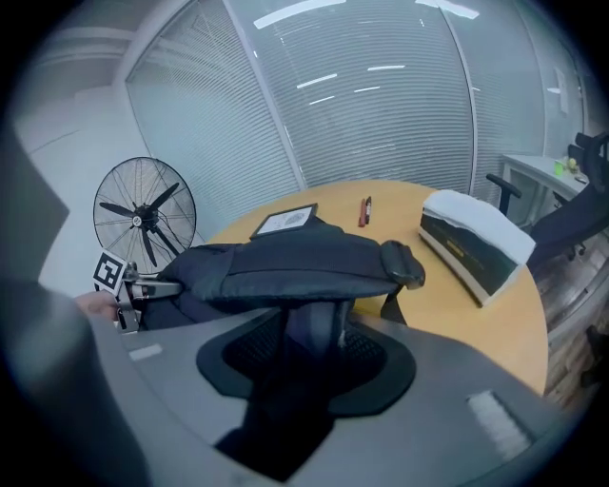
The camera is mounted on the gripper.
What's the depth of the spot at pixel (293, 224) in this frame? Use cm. Approximately 40.6 cm.
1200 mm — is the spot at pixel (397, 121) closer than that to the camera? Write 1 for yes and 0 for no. 1
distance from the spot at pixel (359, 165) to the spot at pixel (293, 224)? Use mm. About 549 mm.
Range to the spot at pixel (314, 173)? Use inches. Close to 29.6 in.
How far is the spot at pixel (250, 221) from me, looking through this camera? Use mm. 599 mm, roughly.
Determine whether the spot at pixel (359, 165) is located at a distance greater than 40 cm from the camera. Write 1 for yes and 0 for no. 1
